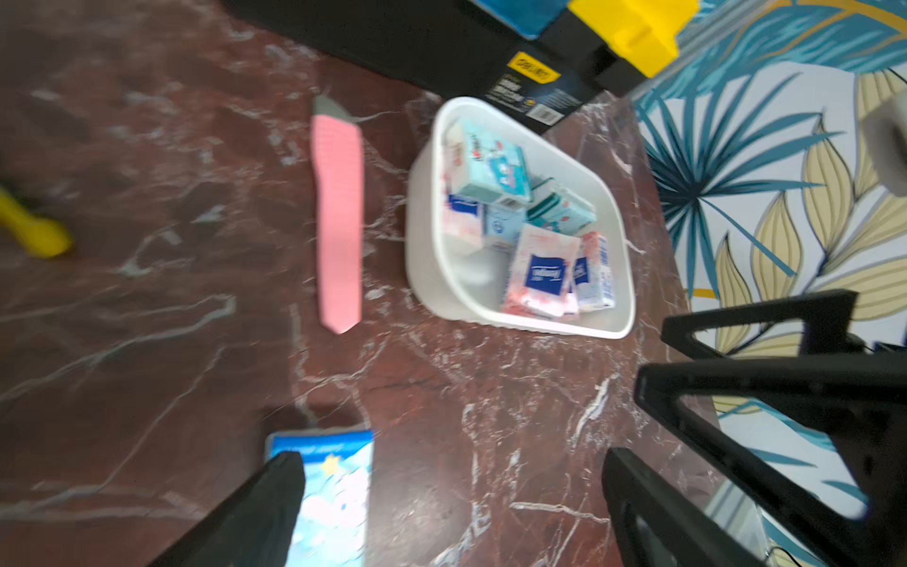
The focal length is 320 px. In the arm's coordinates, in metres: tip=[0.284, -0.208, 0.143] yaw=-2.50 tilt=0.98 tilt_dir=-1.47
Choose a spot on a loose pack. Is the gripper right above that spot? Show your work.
Loose pack: pixel (333, 496)
Going straight down, the gripper lands at: (337, 432)
Gap right in the picture ≈ 0.000 m
Gap up in the picture ≈ -0.028 m
Picture right, in the arm's axes = (cos(yaw), sin(yaw)) = (cos(-2.50), sin(-2.50)) = (-0.801, -0.598)
Picture up, in the arm's axes = (-sin(yaw), cos(yaw)) = (0.598, -0.801)
Move = gap right × picture right + gap up × picture up = 0.000 × (-0.801, -0.598) + (-0.028) × (0.598, -0.801) = (-0.017, 0.022) m
Target = tip + move = (0.284, -0.208) + (-0.017, 0.022) = (0.267, -0.186) m
Distance to move = √((-0.017)² + 0.022²) = 0.028 m
Lined up (within 0.02 m)? 0.028 ≥ 0.02, so no
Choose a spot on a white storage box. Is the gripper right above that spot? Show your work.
White storage box: pixel (423, 196)
Going straight down, the gripper lands at: (337, 432)
Gap right in the picture ≈ 0.034 m
Gap up in the picture ≈ 0.138 m
Picture right, in the arm's axes = (cos(yaw), sin(yaw)) = (cos(-2.50), sin(-2.50)) = (-0.801, -0.598)
Picture up, in the arm's axes = (-sin(yaw), cos(yaw)) = (0.598, -0.801)
Move = gap right × picture right + gap up × picture up = 0.034 × (-0.801, -0.598) + 0.138 × (0.598, -0.801) = (0.055, -0.131) m
Target = tip + move = (0.284, -0.208) + (0.055, -0.131) = (0.339, -0.339) m
Distance to move = √(0.055² + (-0.131)²) = 0.142 m
Lined up (within 0.02 m)? 0.142 ≥ 0.02, so no
